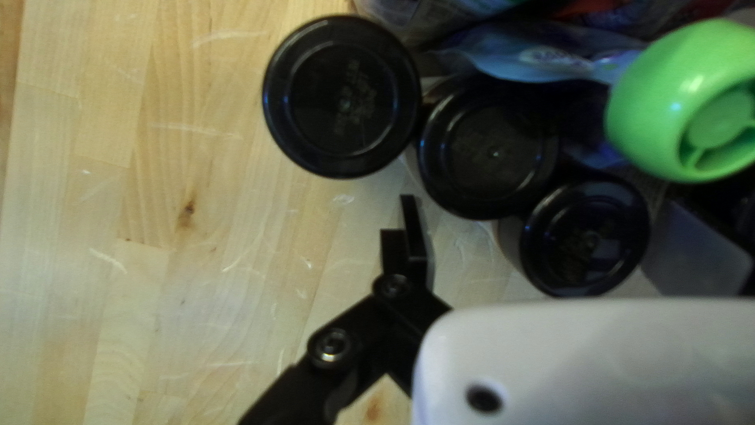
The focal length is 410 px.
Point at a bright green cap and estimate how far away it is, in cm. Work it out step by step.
Location: (677, 102)
Endpoints: (679, 28), (679, 182)
Apparent size = 182 - 28 = 154 px
Actual size ≈ 3.2 cm
Depth = focal length · actual size / apparent size = 410 · 3.2 / 154 = 8.5 cm
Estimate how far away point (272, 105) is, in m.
0.11
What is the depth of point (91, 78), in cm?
20.5
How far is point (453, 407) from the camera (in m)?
0.07
